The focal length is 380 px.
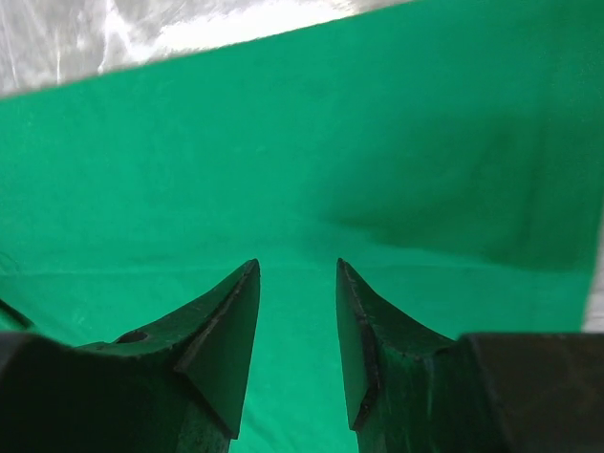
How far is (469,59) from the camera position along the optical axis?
0.125 meters

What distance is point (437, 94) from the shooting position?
13.3cm

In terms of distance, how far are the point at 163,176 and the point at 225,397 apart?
5.06 inches

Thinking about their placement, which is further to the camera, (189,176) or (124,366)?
(189,176)

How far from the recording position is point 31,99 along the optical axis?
19.6cm

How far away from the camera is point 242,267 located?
5.41 inches

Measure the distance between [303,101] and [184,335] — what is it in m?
0.106

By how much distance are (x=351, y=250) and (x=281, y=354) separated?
9.0 centimetres

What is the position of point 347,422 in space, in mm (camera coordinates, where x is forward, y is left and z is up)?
(238, -29, -125)

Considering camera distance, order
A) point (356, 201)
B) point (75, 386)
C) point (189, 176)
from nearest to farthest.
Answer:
point (75, 386) < point (356, 201) < point (189, 176)

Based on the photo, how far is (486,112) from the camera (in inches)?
5.17

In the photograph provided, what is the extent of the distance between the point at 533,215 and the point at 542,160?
0.88 inches

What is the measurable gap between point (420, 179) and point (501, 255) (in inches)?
1.87

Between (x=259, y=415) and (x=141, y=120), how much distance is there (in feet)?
0.680

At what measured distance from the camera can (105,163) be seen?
7.81 inches

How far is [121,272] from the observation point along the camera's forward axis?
0.235 m

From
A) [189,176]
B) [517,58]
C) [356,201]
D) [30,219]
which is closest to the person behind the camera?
[517,58]

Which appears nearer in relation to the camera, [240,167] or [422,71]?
[422,71]

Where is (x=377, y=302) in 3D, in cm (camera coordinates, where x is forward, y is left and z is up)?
(10.0, -2.0, -2.0)

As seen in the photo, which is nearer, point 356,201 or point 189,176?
point 356,201

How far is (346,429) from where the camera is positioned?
0.242m

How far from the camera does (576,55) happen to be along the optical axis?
0.381 feet

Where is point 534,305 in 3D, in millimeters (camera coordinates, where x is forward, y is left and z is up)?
(160, -101, -34)
